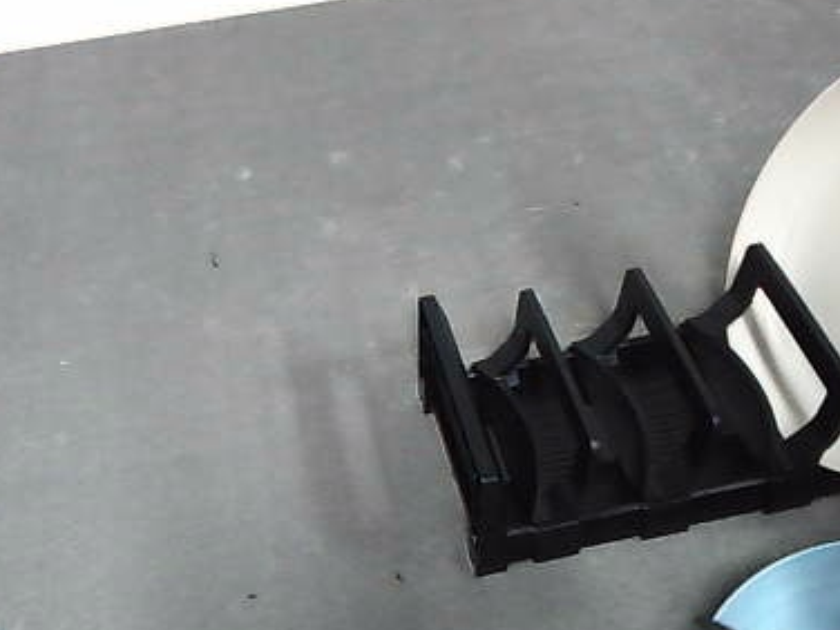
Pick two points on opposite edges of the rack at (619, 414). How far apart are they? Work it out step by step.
Real span ≈ 12.6 cm
Edges: (618, 297), (670, 532)
Span in pixels = sqrt((670 - 618)^2 + (532 - 297)^2) = 241 px
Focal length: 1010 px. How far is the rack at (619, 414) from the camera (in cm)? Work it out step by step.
Distance = focal length * real span / span in pixels = 1010 * 12.6 / 241 = 52.8 cm
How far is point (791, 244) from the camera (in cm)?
53.5
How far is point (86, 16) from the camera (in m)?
0.808
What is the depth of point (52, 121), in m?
0.754
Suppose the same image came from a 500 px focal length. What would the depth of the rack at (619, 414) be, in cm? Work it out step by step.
Distance = focal length * real span / span in pixels = 500 * 12.6 / 241 = 26.1 cm
